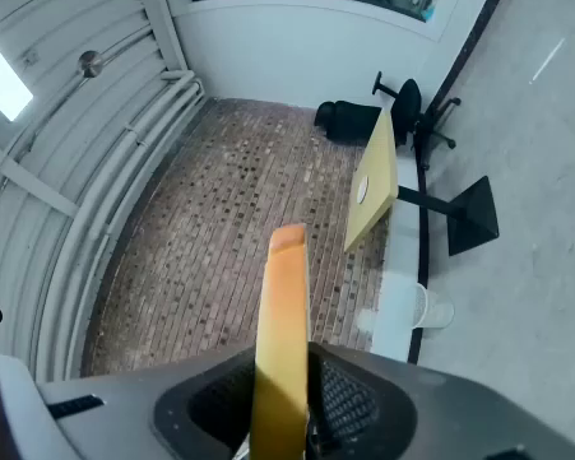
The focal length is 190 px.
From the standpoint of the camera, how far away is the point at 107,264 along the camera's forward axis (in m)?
1.322

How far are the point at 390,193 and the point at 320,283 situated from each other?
847mm

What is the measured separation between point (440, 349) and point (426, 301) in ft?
1.296

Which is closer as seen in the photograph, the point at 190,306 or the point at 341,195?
the point at 190,306

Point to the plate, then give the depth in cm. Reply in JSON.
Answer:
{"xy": [361, 190], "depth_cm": 104.3}

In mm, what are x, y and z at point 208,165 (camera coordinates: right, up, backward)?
(-739, 625, -1726)

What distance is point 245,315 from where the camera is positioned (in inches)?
47.44

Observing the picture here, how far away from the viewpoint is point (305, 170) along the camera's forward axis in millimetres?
1700

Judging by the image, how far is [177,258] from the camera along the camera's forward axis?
1361mm

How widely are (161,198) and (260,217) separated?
966 mm

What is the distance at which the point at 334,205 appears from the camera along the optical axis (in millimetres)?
1555

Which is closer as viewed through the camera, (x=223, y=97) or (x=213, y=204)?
(x=213, y=204)

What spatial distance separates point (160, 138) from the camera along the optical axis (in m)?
1.670

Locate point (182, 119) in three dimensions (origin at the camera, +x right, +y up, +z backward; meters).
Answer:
(-1.204, 1.327, -1.974)

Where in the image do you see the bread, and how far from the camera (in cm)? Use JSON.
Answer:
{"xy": [279, 329], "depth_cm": 8.9}

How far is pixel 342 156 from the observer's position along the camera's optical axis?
1780 mm

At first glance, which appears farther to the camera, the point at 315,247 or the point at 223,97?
the point at 223,97

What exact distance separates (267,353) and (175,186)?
1917 mm

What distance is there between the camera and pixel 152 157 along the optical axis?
1599 mm
